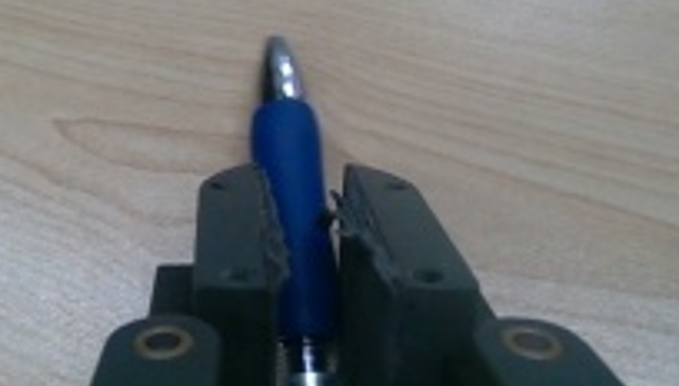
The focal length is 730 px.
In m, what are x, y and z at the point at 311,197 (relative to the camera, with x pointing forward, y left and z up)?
(0.099, 0.004, -0.001)

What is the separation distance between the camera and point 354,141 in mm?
127

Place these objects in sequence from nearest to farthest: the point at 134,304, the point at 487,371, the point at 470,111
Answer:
the point at 487,371 < the point at 134,304 < the point at 470,111

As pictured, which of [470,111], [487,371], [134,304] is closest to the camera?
[487,371]

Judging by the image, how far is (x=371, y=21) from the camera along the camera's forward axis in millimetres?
139

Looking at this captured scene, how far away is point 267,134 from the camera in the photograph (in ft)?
0.34

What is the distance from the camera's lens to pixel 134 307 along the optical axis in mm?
111

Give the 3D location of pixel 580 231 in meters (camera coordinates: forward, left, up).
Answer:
(0.123, -0.038, -0.006)

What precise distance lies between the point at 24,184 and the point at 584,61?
102 mm

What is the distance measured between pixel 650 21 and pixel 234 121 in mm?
80

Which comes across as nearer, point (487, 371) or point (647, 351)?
point (487, 371)

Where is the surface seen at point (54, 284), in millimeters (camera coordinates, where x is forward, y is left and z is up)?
(112, 46, -15)

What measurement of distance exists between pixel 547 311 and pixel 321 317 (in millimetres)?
42

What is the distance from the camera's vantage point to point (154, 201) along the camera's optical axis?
12.0 cm

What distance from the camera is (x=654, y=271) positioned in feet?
0.40

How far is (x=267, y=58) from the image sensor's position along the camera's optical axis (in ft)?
0.43

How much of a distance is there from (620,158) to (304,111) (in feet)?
0.18

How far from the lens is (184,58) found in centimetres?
13.3

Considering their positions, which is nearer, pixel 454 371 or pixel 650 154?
pixel 454 371

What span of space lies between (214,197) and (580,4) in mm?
89

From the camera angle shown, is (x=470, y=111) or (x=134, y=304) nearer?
(x=134, y=304)

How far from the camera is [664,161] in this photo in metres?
0.13
